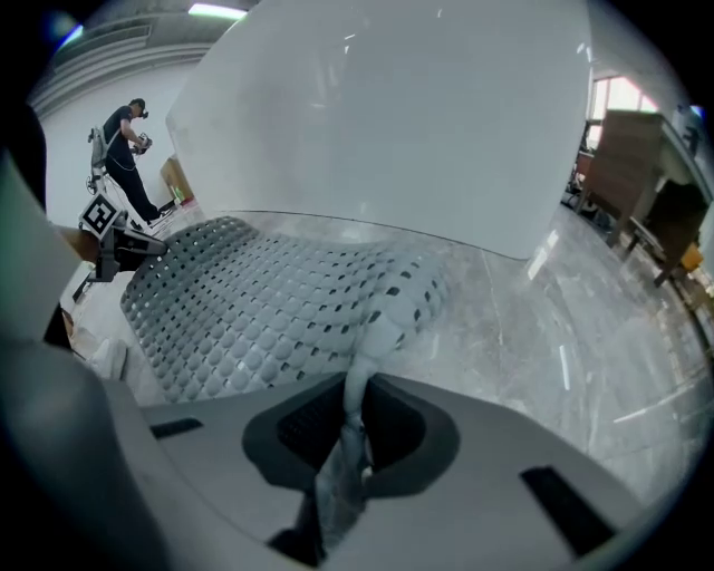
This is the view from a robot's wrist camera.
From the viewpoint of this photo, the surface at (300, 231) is 380 millimetres away.
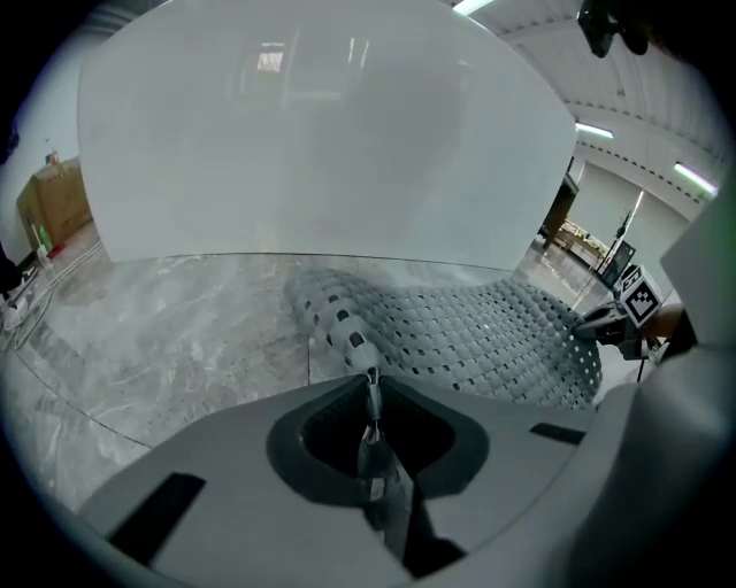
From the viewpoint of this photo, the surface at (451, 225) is 391 millimetres away.
